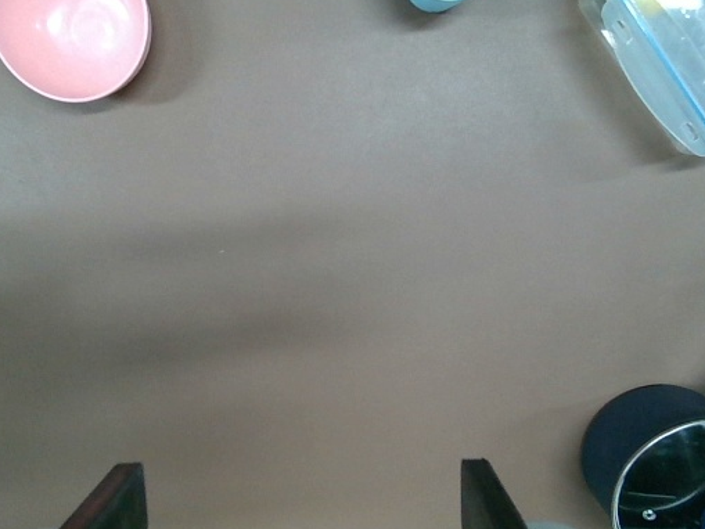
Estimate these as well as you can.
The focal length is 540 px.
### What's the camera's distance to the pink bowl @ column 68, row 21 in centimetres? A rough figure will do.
48 centimetres

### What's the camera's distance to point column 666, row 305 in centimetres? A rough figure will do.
55 centimetres

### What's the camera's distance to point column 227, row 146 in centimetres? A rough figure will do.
52 centimetres

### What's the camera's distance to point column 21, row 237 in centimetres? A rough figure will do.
53 centimetres

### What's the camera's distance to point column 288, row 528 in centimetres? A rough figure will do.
61 centimetres

